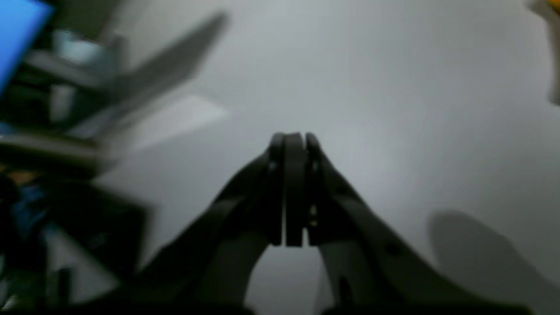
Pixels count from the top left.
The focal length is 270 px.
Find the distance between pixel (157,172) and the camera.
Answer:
About 0.425 m.
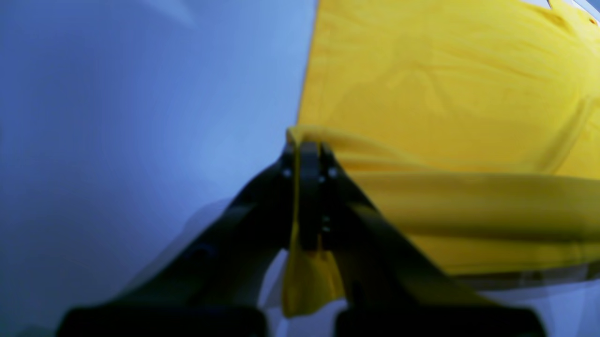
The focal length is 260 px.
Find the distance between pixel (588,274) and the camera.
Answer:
About 0.234 m.
